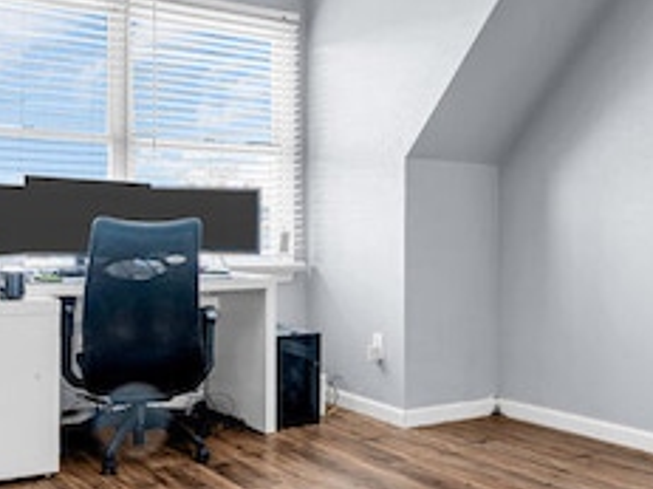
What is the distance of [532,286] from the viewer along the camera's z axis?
13.1ft

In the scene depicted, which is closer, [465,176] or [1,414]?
[1,414]

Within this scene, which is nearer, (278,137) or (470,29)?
(470,29)

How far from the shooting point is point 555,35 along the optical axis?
3.63 m

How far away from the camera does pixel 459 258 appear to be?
4054mm

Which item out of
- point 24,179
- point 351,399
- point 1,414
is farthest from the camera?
point 351,399

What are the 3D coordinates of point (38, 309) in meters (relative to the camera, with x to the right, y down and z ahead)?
(-1.07, 0.24, 3.04)

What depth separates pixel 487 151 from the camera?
4.08 meters

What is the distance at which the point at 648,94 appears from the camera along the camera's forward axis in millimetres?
3487

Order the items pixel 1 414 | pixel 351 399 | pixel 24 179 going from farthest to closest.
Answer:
pixel 351 399 > pixel 24 179 > pixel 1 414

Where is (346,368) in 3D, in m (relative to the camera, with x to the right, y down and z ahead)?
(0.10, 0.65, 4.26)

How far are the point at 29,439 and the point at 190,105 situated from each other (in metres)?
1.91

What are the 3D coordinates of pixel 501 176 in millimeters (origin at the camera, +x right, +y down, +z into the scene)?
(904, -351, 4191)

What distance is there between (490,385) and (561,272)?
72cm

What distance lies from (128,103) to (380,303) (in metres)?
1.59

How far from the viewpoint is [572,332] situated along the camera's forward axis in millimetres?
3813

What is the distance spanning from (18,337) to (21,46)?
150cm

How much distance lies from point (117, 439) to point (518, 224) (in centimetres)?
218

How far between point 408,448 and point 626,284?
47.1 inches

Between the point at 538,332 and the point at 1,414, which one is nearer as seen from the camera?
the point at 1,414

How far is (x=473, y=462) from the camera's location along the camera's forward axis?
333 centimetres

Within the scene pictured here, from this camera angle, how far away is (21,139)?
12.4ft

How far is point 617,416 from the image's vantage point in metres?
3.61
